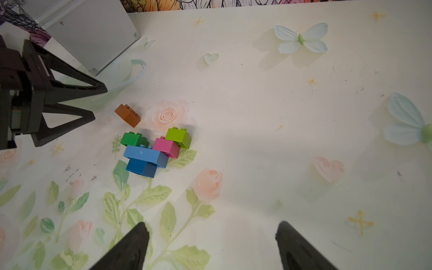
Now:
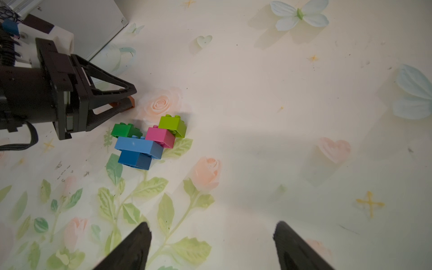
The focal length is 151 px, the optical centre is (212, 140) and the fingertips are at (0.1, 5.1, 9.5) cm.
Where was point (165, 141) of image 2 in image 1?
[171, 152]
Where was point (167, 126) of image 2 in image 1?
[174, 138]
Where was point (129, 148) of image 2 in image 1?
[137, 157]
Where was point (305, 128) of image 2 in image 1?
[302, 147]
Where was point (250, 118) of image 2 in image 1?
[251, 134]
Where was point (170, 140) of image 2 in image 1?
[175, 151]
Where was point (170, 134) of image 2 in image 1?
[176, 145]
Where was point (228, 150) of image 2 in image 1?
[230, 164]
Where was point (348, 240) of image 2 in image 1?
[339, 256]
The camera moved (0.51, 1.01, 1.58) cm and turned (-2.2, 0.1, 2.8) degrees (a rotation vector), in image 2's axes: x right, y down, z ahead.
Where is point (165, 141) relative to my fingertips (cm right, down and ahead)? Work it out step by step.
Same point in image 1: (171, 152)
Lens distortion: small
Corrected for the turn = (171, 152) rotated by (2.2, -0.1, -2.8) degrees = (171, 148)
Shift in y = 148 - 141 = 7 px, too small to triangulate
Depth by eye ≈ 22.7 cm
Right of the camera = (x - centre x) × depth / focal length = (165 - 212) × 22.7 / 151 = -7.1 cm
Down from the camera = (y - centre y) × depth / focal length = (141 - 140) × 22.7 / 151 = 0.2 cm
From the fingertips = (right, down, depth) - fingertips = (-7.1, 0.2, 22.7) - (0.1, 5.1, 9.5) = (-7.2, -4.9, 13.2) cm
Between the fingers? no
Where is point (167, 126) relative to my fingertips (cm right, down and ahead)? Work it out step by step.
Same point in image 1: (174, 138)
Lens distortion: small
Corrected for the turn = (174, 138) rotated by (2.2, -0.1, -2.8) degrees = (173, 134)
Shift in y = 134 - 126 = 8 px, too small to triangulate
Depth by eye ≈ 22.9 cm
Right of the camera ≈ -6.7 cm
Down from the camera ≈ -2.0 cm
From the fingertips = (right, down, depth) - fingertips = (-6.7, -2.0, 22.9) - (0.1, 5.1, 9.5) = (-6.8, -7.1, 13.4) cm
Between the fingers? no
